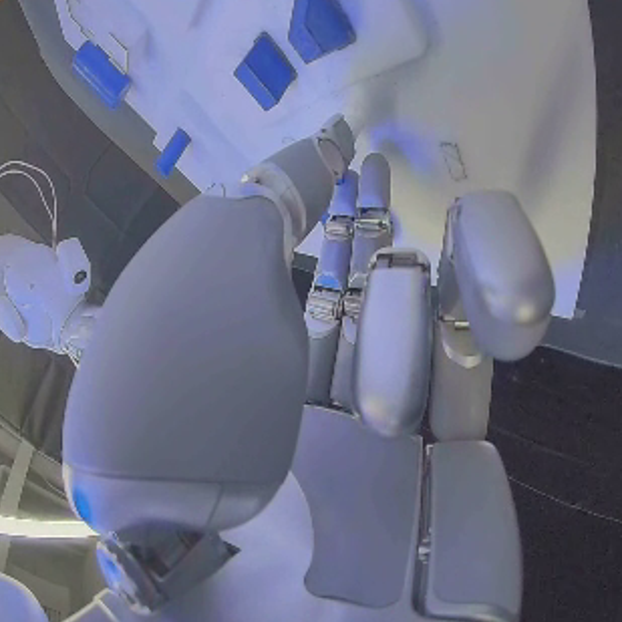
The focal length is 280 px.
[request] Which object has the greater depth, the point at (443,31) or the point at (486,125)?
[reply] The point at (486,125).
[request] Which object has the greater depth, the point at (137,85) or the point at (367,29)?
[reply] The point at (137,85).
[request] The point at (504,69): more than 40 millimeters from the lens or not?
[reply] Yes.
